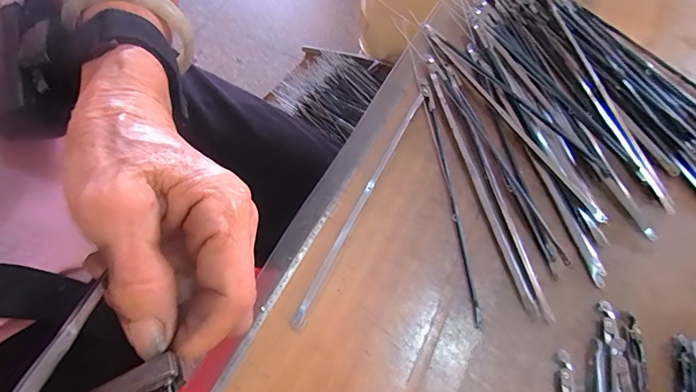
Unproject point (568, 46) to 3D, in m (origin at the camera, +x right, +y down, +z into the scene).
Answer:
(0.168, -0.114, 0.305)

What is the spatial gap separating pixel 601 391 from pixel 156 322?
21.3 centimetres

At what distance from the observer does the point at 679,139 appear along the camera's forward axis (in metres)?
0.274

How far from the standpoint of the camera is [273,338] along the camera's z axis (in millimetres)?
213

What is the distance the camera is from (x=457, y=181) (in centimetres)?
26.1

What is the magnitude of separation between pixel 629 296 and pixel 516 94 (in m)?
0.146

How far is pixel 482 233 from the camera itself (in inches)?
9.65

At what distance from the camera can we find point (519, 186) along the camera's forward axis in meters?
0.256

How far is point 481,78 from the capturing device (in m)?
0.291

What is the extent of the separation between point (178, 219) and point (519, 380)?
187mm

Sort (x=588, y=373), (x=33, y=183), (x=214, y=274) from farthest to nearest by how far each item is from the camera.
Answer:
1. (x=33, y=183)
2. (x=588, y=373)
3. (x=214, y=274)

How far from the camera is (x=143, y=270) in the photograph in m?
0.151

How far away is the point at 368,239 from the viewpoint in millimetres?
243

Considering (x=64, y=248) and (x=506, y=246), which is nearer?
(x=506, y=246)

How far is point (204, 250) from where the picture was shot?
0.518ft

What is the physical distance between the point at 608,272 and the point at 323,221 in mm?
170

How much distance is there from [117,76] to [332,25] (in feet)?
3.582

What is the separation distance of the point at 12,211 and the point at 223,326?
0.604 ft

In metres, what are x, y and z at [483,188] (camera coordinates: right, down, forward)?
(0.087, -0.005, 0.256)

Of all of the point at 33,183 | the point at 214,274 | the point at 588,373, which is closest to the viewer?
the point at 214,274

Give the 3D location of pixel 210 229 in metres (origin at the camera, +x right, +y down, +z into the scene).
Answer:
(-0.054, 0.013, 0.158)

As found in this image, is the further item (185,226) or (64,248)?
(64,248)

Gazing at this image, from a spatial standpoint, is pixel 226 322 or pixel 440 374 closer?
pixel 226 322
